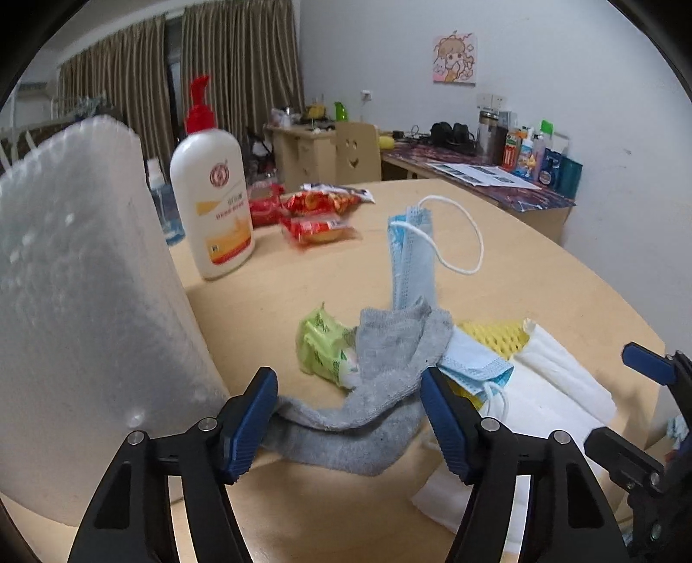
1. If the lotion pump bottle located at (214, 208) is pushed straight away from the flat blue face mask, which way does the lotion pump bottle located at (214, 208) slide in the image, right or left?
left
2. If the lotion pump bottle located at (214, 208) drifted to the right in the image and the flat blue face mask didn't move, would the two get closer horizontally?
yes
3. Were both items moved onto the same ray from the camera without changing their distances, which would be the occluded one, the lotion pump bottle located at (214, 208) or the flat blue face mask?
the lotion pump bottle
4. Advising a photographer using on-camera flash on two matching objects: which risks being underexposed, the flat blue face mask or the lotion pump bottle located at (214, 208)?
the lotion pump bottle
